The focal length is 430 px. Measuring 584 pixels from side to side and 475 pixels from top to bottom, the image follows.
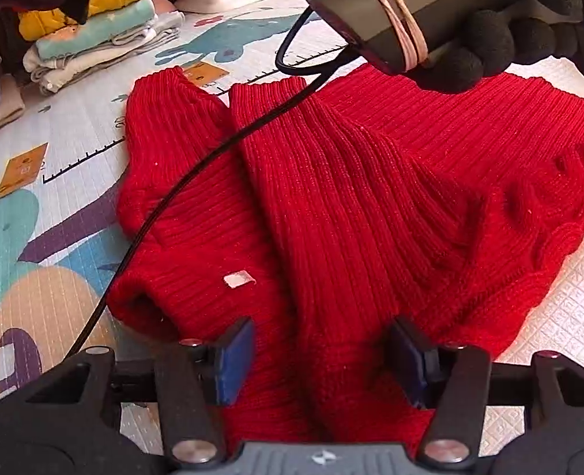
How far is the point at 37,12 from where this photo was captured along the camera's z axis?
47.1cm

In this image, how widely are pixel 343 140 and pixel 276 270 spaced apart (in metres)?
0.086

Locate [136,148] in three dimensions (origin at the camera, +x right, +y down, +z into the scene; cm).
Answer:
(-12.6, -7.1, 32.8)

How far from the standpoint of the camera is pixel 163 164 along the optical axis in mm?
295

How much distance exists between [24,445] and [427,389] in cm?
8.6

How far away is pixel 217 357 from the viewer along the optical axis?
10.1 centimetres

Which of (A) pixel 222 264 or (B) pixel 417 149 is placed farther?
(B) pixel 417 149

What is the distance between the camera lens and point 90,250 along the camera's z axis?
266 mm

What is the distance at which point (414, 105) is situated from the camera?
0.302m

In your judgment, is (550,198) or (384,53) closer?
(384,53)

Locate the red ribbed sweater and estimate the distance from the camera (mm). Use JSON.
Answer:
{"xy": [372, 194], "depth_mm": 207}

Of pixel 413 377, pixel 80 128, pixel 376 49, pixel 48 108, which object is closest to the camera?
pixel 413 377

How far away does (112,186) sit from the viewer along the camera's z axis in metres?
0.322

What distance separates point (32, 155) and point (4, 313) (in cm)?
24.2

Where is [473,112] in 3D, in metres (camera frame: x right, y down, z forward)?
(0.131, -0.091, 0.285)

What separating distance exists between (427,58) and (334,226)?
3.42 inches

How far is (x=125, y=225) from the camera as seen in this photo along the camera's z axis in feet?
0.829

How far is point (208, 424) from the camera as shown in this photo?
66 mm
